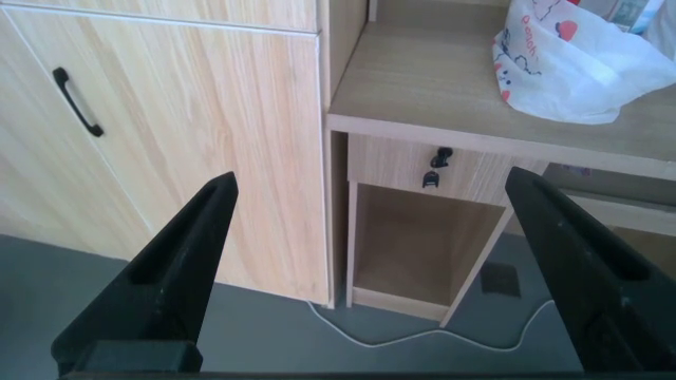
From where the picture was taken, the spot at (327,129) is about 50.3 centimetres away.
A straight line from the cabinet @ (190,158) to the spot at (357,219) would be 34.1 centimetres long.
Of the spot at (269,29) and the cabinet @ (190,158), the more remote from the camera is the cabinet @ (190,158).
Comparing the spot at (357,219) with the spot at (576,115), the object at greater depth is the spot at (357,219).
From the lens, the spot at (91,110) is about 57.1 centimetres away.
